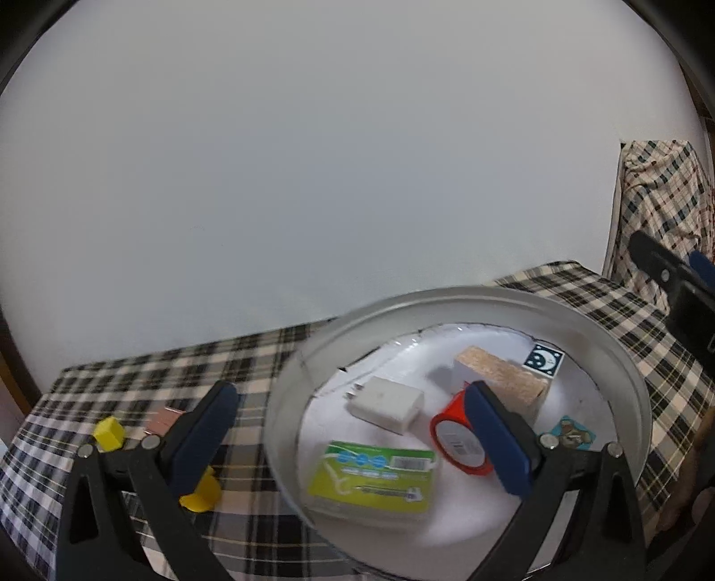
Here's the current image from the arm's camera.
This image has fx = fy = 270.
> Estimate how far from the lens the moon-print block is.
Looking through the camera, the moon-print block is about 18.1 cm away.
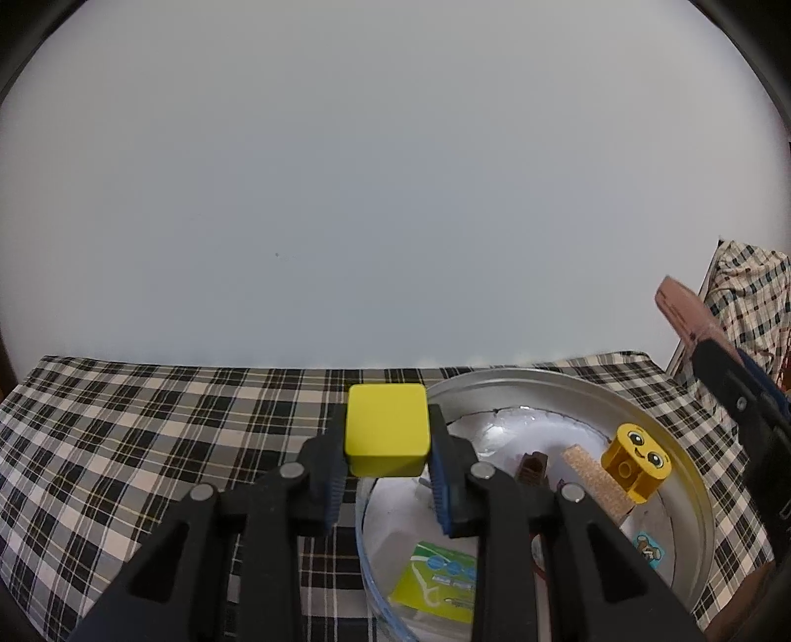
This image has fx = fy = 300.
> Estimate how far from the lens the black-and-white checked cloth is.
Looking through the camera, the black-and-white checked cloth is about 22.2 cm away.
